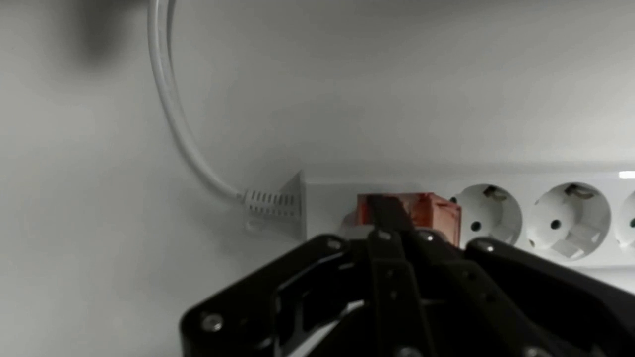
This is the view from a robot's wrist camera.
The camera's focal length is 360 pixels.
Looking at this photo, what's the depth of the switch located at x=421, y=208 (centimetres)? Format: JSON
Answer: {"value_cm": 16.7}
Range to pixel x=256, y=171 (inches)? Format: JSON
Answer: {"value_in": 8.0}
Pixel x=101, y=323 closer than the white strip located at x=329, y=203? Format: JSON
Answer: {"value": false}
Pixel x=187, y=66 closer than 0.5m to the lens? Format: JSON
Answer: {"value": true}
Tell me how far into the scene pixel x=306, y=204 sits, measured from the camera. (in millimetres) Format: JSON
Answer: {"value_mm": 171}
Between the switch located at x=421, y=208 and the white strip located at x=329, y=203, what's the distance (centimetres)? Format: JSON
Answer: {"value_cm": 4.3}
